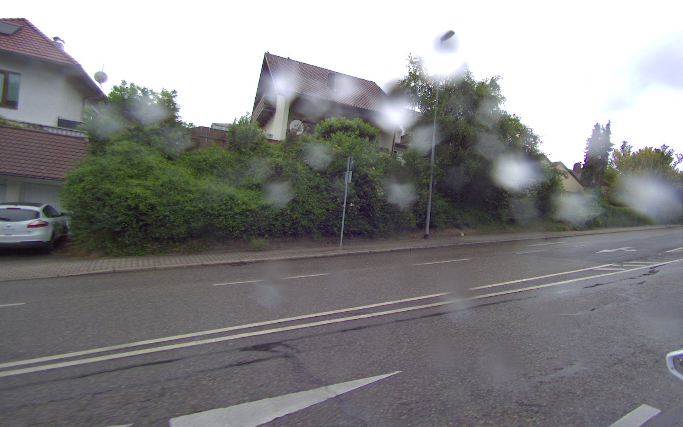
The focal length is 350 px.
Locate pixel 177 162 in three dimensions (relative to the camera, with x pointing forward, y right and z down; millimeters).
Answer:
(13951, -6644, -2058)

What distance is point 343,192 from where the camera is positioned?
13.7m

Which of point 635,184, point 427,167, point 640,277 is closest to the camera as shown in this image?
point 640,277

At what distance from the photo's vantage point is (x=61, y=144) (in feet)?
46.3

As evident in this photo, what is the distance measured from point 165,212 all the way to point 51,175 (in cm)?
578

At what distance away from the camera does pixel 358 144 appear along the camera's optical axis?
17492 millimetres

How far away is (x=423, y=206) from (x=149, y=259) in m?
13.1

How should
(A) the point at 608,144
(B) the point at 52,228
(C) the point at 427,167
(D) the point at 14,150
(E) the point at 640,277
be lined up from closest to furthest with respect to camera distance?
1. (E) the point at 640,277
2. (B) the point at 52,228
3. (D) the point at 14,150
4. (C) the point at 427,167
5. (A) the point at 608,144

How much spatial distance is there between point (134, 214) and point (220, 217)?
2.63 meters

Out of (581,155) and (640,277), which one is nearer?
(640,277)

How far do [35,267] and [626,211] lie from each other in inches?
2090

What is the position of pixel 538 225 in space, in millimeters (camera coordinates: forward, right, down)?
(27085, 15004, 727)

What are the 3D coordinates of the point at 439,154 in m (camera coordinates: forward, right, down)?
(19.08, 5.17, -3.20)

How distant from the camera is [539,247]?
1537 centimetres

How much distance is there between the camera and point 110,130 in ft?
43.2

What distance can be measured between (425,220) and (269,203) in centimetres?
868

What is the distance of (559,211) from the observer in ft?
101

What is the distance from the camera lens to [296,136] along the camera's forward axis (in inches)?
572

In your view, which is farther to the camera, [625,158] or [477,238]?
[625,158]

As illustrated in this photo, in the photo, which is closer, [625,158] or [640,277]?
[640,277]

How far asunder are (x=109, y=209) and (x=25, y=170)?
17.6 feet

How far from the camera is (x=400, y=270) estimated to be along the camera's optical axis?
30.5 feet

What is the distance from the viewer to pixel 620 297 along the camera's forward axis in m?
6.61
